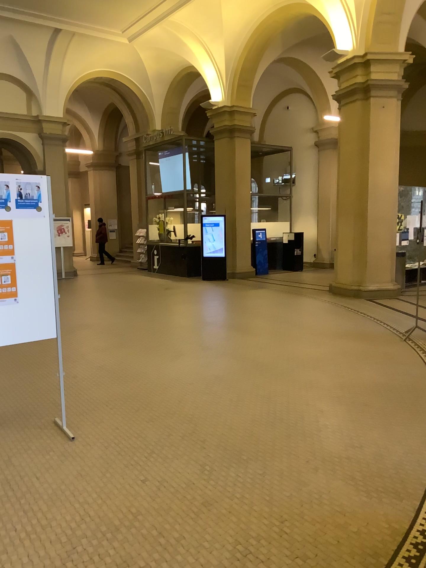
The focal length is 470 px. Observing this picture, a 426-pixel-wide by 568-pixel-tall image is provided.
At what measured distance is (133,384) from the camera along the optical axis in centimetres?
459

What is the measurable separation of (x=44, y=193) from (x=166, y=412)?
1.99 metres

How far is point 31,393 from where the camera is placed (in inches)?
169

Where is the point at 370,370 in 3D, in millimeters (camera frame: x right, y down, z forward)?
(1624, 951, 4816)

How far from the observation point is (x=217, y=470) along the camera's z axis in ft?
9.77

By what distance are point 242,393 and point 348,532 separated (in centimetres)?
201

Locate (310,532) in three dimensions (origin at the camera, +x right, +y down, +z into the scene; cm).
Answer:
(50, 129, 238)

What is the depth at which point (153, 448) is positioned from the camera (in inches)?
129

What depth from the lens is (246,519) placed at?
8.16ft

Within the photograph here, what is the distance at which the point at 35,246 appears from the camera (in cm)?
339

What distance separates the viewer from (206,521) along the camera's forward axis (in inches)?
97.4

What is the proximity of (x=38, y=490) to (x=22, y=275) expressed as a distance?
1442 millimetres

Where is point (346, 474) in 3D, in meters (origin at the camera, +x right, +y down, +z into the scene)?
(0.83, 1.22, 2.91)

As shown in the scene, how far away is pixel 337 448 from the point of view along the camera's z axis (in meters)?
3.24

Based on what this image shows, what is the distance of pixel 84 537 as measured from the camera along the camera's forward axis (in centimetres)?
237

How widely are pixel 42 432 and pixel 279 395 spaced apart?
2023 mm
